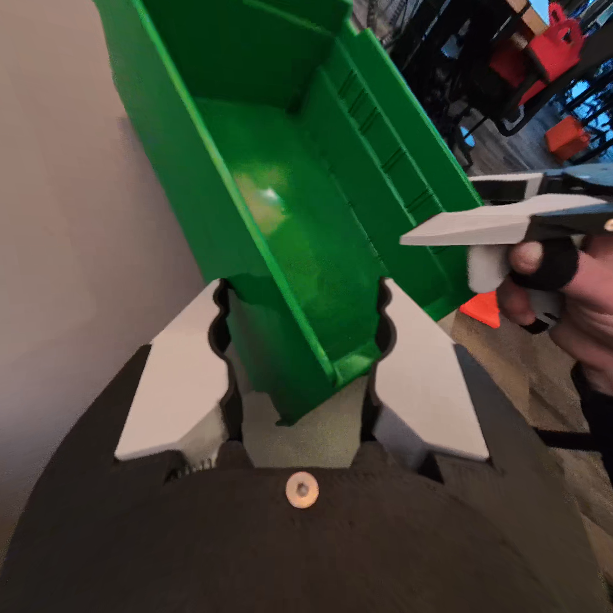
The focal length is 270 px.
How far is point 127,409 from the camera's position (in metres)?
0.07

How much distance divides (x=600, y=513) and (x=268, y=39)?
242.3 centimetres

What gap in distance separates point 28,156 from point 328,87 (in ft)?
0.84

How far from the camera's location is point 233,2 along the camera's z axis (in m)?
0.19

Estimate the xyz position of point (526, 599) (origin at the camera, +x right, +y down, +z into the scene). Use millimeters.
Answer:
(31, 42, 38)

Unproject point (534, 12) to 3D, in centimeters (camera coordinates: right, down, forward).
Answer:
(76.3, -98.5, 89.5)

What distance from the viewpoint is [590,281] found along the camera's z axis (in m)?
0.16

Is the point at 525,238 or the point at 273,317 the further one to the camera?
the point at 525,238

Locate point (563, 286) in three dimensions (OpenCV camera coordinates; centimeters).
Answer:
(15.5, -1.2, 16.2)

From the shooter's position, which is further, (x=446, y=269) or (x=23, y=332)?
(x=446, y=269)

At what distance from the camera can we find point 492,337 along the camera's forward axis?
1515 mm

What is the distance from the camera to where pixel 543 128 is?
12.003ft

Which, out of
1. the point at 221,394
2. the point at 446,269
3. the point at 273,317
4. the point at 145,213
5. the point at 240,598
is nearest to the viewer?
the point at 240,598

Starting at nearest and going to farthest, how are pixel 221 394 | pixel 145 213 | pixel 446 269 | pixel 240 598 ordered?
1. pixel 240 598
2. pixel 221 394
3. pixel 145 213
4. pixel 446 269

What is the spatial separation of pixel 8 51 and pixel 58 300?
202 mm

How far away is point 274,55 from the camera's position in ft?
0.77

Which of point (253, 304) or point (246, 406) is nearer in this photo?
point (253, 304)

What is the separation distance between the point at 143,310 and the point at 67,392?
0.06 m

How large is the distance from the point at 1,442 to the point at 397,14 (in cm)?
332.3

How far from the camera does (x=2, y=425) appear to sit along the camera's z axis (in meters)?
0.13

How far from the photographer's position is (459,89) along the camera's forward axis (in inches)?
64.76

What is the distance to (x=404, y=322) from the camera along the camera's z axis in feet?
0.32

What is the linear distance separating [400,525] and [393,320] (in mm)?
65
